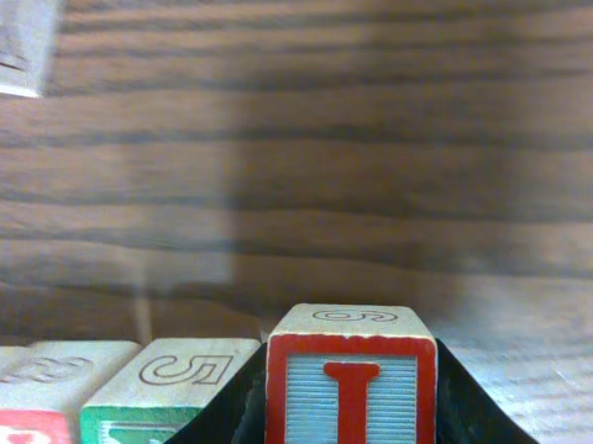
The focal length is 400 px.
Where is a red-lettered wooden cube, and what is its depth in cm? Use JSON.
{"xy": [352, 368], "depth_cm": 7.1}
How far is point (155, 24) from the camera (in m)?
0.10
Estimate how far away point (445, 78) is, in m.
0.10
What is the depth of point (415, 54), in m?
0.09
